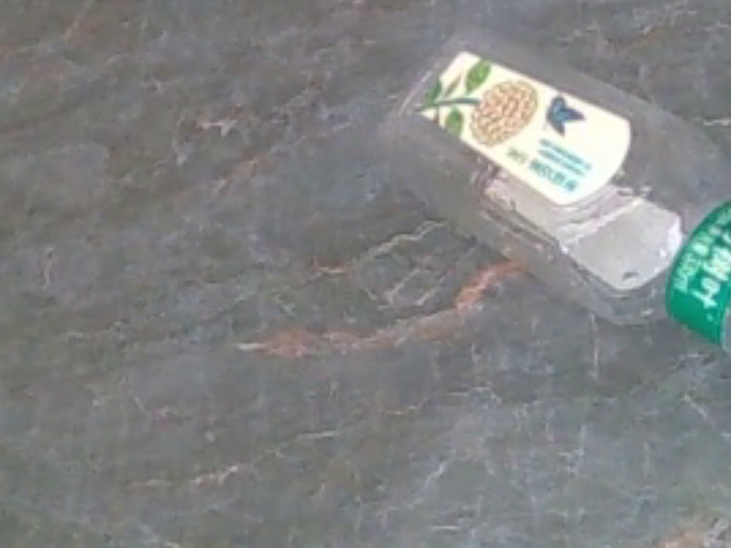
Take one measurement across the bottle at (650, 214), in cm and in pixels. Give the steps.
Real size ~ 6.1 cm
Edges: (589, 309), (701, 135)
Size in the image = sqrt((701 - 589)**2 + (309 - 135)**2) = 207 px
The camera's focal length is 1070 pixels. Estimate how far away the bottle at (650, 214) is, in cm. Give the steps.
Depth = focal length * real size / size in the image = 1070 * 6.1 / 207 = 31.5 cm
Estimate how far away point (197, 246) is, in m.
0.460
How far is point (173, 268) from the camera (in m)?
0.460
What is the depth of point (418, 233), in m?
0.401
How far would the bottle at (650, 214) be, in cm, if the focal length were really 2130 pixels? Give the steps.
Depth = focal length * real size / size in the image = 2130 * 6.1 / 207 = 62.8 cm
